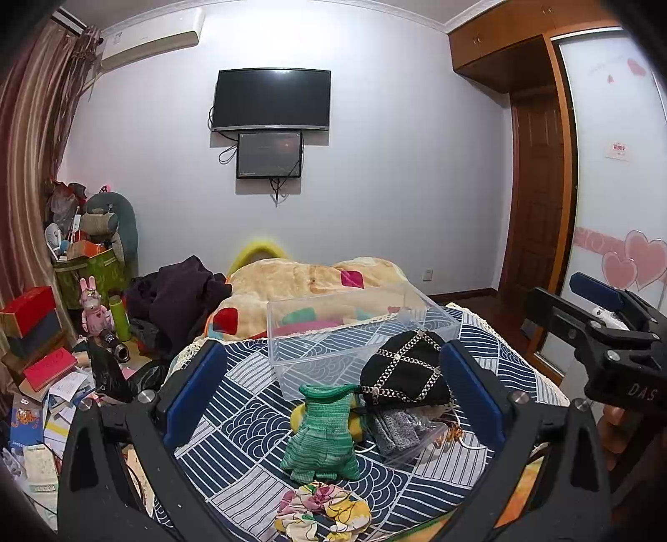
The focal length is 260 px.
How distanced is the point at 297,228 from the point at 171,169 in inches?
37.22

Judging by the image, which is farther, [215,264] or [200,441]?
[215,264]

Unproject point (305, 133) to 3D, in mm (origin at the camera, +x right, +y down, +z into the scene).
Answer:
(-183, -865, 1460)

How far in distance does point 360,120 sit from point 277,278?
126.8cm

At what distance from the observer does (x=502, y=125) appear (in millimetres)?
1751

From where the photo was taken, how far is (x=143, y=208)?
1320mm

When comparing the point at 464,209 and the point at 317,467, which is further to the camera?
the point at 464,209

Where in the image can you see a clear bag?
(396, 425)

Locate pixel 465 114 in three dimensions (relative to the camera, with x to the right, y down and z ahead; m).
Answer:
(1.100, -1.303, 1.645)

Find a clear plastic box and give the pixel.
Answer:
(354, 334)

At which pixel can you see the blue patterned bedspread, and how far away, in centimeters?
(234,421), 26.2 centimeters

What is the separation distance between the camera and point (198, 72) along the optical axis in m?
1.14

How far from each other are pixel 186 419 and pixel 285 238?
63.72 inches

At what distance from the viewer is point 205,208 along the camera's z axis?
4.756 feet

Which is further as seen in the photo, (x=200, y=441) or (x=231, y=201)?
(x=231, y=201)

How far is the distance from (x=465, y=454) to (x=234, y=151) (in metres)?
1.70

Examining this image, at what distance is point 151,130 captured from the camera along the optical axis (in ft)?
3.86

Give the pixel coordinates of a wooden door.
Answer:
(538, 200)

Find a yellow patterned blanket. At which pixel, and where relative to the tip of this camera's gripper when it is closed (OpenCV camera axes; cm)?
[309, 279], offset (-8.6, -0.1, 75.4)

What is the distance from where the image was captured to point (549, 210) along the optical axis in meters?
1.48

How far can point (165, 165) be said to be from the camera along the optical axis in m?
1.29

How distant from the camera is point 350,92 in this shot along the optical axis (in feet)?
4.69

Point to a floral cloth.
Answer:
(324, 507)
